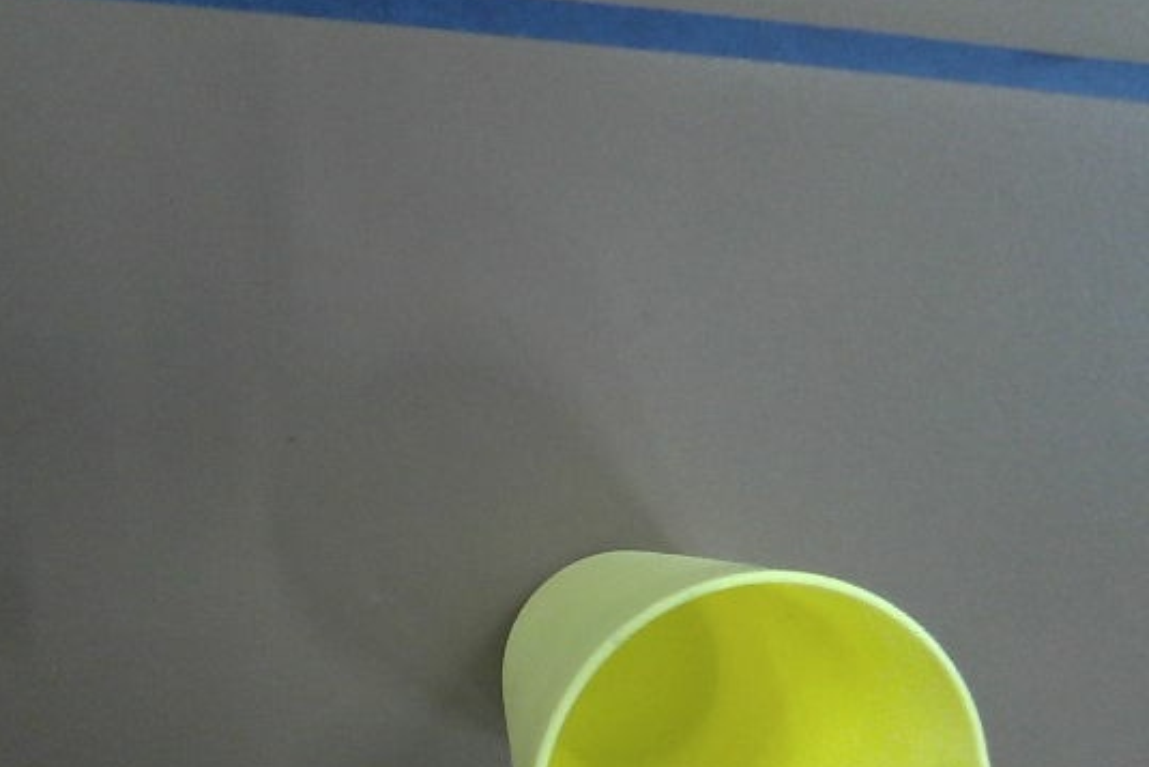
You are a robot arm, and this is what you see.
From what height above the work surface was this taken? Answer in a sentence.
The lens's height over the work surface is 22.8 cm.
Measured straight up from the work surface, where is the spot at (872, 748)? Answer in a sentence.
Measured up from the work surface, the spot at (872, 748) is at 5.7 cm.
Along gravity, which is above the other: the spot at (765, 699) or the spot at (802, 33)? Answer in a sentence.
Of the spot at (765, 699) and the spot at (802, 33), the spot at (765, 699) is higher.
